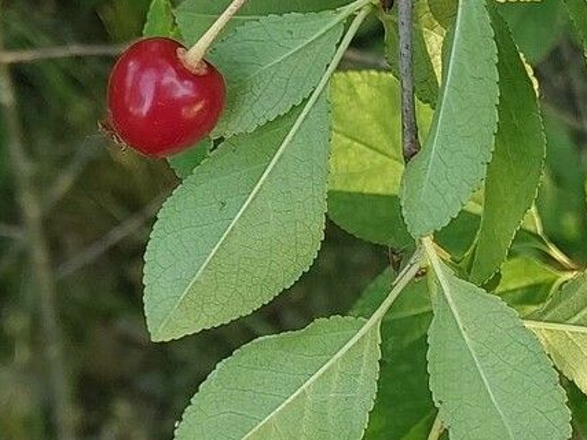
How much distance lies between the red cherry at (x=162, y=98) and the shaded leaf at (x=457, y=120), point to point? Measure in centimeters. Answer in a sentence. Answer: The Euclidean distance from the red cherry at (x=162, y=98) to the shaded leaf at (x=457, y=120) measures 3.6 cm.
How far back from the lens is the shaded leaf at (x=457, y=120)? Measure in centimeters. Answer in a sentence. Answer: The camera is separated from the shaded leaf at (x=457, y=120) by 22.1 cm.
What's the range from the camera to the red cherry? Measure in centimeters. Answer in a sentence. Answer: The camera sees the red cherry at a depth of 22.5 cm.
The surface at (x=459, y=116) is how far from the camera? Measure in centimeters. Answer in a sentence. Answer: Relative to the camera, the surface at (x=459, y=116) sits at a depth of 22.1 cm.
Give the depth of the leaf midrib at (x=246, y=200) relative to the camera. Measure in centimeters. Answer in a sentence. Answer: The leaf midrib at (x=246, y=200) has a depth from the camera of 23.4 cm.
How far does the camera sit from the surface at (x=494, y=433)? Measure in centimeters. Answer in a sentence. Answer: Measured from the camera, the surface at (x=494, y=433) is 22.7 cm away.
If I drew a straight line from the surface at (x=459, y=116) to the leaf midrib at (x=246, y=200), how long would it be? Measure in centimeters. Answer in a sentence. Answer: The surface at (x=459, y=116) and the leaf midrib at (x=246, y=200) sit about 3.0 cm from each other.
